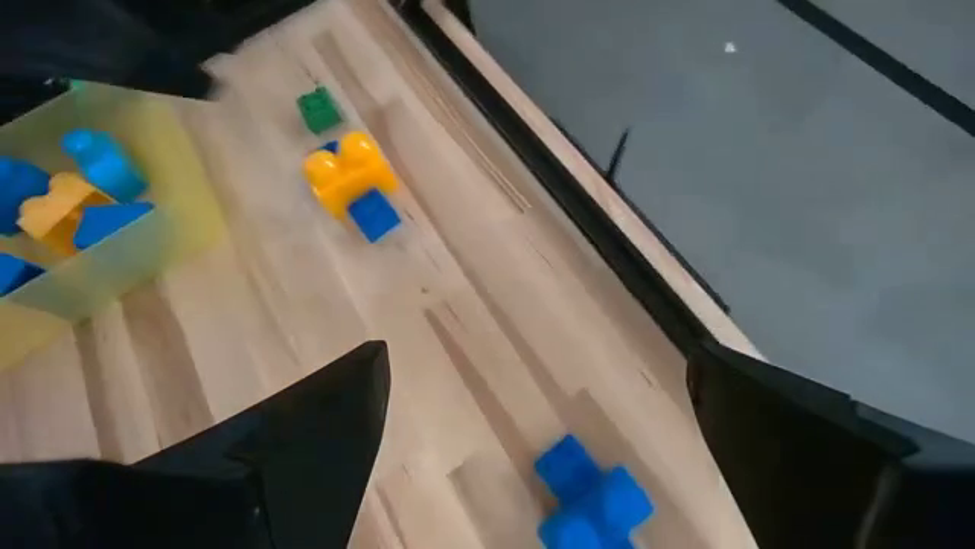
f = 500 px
<question>Would you agree or disagree that, from the camera's view, the small orange block at (351, 173) is not on the gripper's right?</question>
<answer>agree</answer>
<question>From the camera's view, which side of the gripper, left or right, is the same side the small orange block at (351, 173) is on?</question>
<answer>left</answer>
